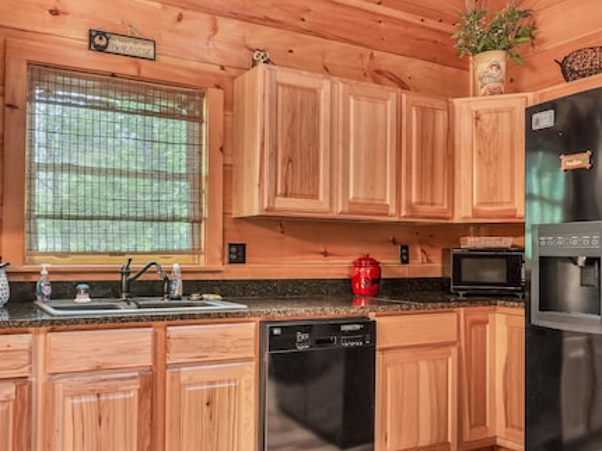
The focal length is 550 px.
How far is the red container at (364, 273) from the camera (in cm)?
318.2
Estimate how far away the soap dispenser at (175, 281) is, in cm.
271.5
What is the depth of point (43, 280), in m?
2.486
